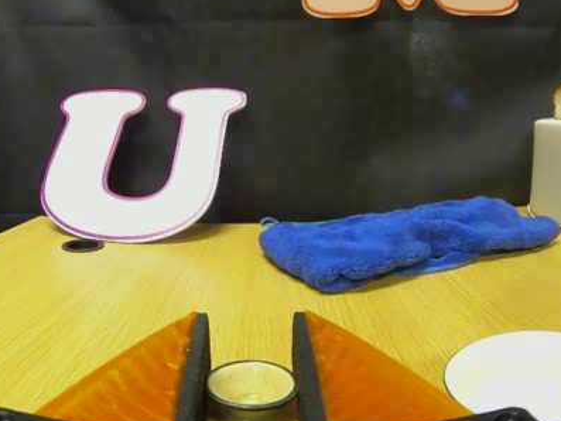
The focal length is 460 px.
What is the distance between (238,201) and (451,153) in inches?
13.12

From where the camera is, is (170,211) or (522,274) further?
(170,211)

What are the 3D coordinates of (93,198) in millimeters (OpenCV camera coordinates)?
(-245, -11, 563)

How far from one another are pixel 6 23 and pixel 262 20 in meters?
0.421

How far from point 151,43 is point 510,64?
55.9 centimetres

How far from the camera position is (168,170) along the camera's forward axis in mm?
672

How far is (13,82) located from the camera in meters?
0.601

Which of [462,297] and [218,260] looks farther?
[218,260]

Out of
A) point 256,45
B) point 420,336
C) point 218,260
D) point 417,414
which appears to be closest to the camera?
point 417,414

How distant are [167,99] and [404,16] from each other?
1.262ft

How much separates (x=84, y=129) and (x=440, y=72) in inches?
21.01

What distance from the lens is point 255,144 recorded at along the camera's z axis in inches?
25.86

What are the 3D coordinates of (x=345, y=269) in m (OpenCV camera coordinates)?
(0.058, 0.061, 0.403)

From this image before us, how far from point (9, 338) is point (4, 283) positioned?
0.463 feet

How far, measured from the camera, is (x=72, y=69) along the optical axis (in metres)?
0.613

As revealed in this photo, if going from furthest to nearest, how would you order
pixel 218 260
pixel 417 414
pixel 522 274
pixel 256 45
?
pixel 256 45 > pixel 218 260 > pixel 522 274 > pixel 417 414

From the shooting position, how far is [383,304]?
0.367 m

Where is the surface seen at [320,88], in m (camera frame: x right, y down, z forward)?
(0.059, -0.198, 0.628)

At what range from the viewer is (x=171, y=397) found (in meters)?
0.097

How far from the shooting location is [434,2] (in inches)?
22.60

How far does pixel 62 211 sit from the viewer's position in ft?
1.803

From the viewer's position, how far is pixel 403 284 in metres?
0.411

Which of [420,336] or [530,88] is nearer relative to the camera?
[420,336]
